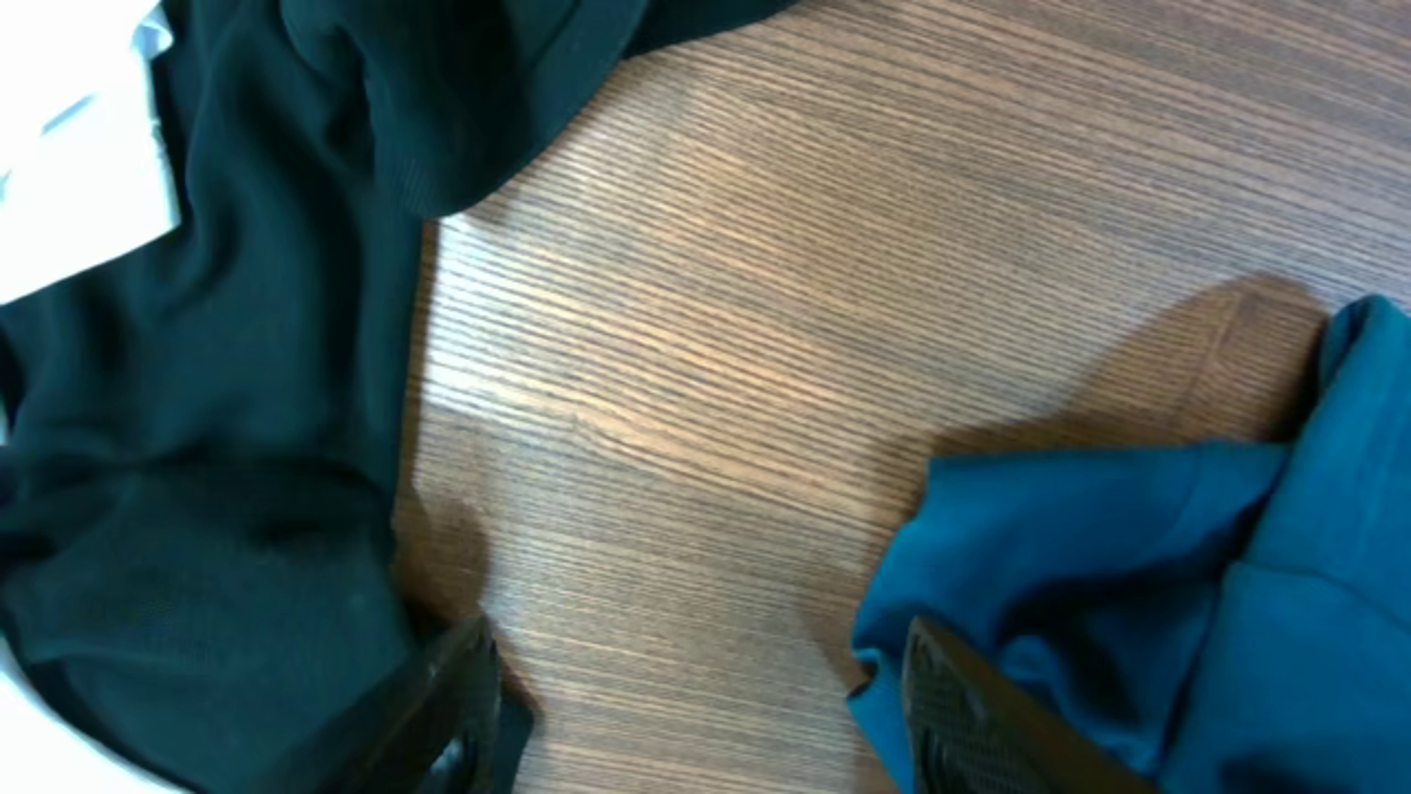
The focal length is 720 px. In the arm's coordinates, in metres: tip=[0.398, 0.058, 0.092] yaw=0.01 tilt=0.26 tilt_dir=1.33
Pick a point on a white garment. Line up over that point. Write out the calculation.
White garment: pixel (84, 173)
Spot straight below the gripper: (678, 447)
Offset right in the image ~ -0.134 m
Offset up in the image ~ 0.069 m
Image right, in the arm's axes = (cos(yaw), sin(yaw)) = (cos(0.01), sin(0.01)) = (1.000, 0.010)
Image up, in the arm's axes = (-sin(yaw), cos(yaw)) = (-0.010, 1.000)
Move = offset right * image right + offset up * image up = -0.134 * (1.000, 0.010) + 0.069 * (-0.010, 1.000) = (-0.135, 0.068) m
Target = tip + move = (0.398, 0.058) + (-0.135, 0.068) = (0.263, 0.126) m
Distance to move = sqrt((-0.135)**2 + 0.068**2) = 0.151 m
Lined up before moving (within 0.02 m)? 0.151 >= 0.02, so no
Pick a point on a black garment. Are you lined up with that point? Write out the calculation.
Black garment: pixel (203, 365)
Spot straight below the gripper: (678, 447)
Offset right in the image ~ -0.116 m
Offset up in the image ~ 0.025 m
Image right, in the arm's axes = (cos(yaw), sin(yaw)) = (cos(0.01), sin(0.01)) = (1.000, 0.010)
Image up, in the arm's axes = (-sin(yaw), cos(yaw)) = (-0.010, 1.000)
Move = offset right * image right + offset up * image up = -0.116 * (1.000, 0.010) + 0.025 * (-0.010, 1.000) = (-0.116, 0.024) m
Target = tip + move = (0.398, 0.058) + (-0.116, 0.024) = (0.282, 0.082) m
Distance to move = sqrt((-0.116)**2 + 0.024**2) = 0.118 m
Lined up (within 0.02 m)? 0.118 >= 0.02, so no
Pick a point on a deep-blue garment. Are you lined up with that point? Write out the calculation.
Deep-blue garment: pixel (1173, 583)
Spot straight below the gripper: (678, 447)
Offset right in the image ~ 0.140 m
Offset up in the image ~ -0.038 m
Image right, in the arm's axes = (cos(yaw), sin(yaw)) = (cos(0.01), sin(0.01)) = (1.000, 0.010)
Image up, in the arm's axes = (-sin(yaw), cos(yaw)) = (-0.010, 1.000)
Move = offset right * image right + offset up * image up = 0.140 * (1.000, 0.010) + (-0.038) * (-0.010, 1.000) = (0.140, -0.037) m
Target = tip + move = (0.398, 0.058) + (0.140, -0.037) = (0.538, 0.021) m
Distance to move = sqrt(0.140**2 + (-0.037)**2) = 0.145 m
Lined up (within 0.02 m)? 0.145 >= 0.02, so no
